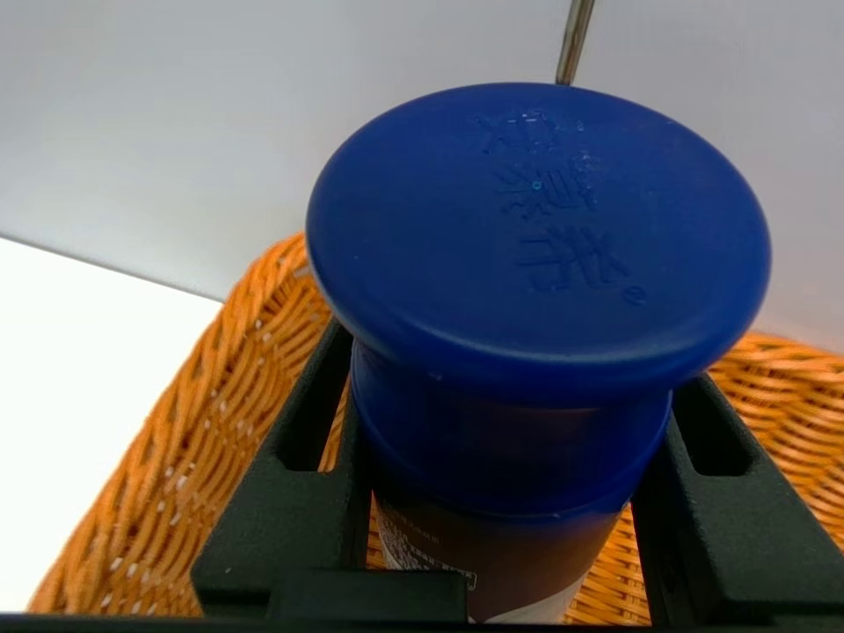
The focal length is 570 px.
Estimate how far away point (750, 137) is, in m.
0.15
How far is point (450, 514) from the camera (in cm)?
7.5
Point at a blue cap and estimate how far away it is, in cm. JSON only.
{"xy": [539, 231], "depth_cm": 6.2}
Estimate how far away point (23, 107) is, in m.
0.23
